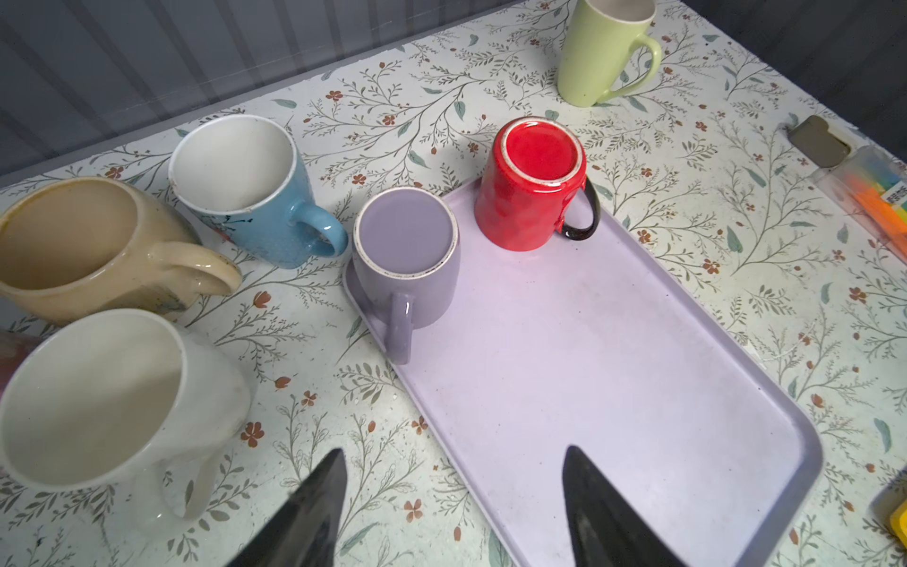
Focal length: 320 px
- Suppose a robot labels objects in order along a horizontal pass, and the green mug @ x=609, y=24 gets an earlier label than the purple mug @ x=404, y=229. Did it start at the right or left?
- right
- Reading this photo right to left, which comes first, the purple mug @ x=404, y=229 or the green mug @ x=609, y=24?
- the green mug
